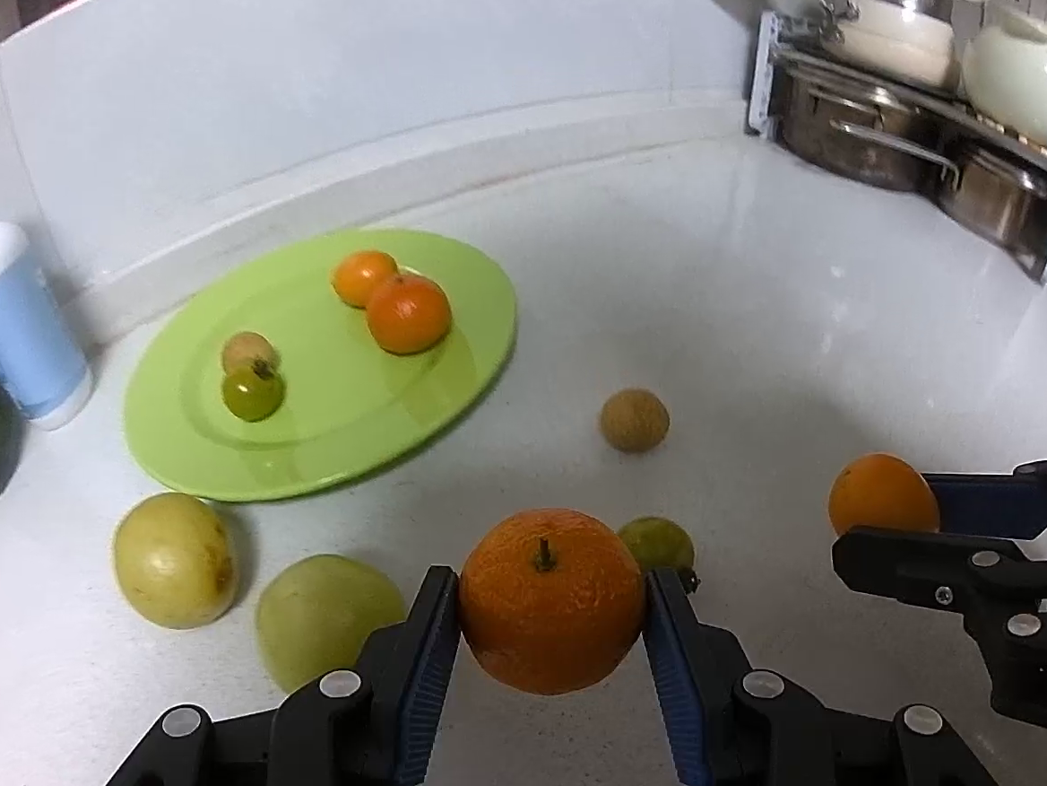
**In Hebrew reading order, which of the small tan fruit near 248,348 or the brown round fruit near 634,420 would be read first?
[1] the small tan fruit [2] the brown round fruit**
2

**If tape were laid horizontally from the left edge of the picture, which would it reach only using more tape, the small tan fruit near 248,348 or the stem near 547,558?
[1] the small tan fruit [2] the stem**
2

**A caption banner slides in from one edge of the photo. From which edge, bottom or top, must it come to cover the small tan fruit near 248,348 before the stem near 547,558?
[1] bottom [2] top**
2

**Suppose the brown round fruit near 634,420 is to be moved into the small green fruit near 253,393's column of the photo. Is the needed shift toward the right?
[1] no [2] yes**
1

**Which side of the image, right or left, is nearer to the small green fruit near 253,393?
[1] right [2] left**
2

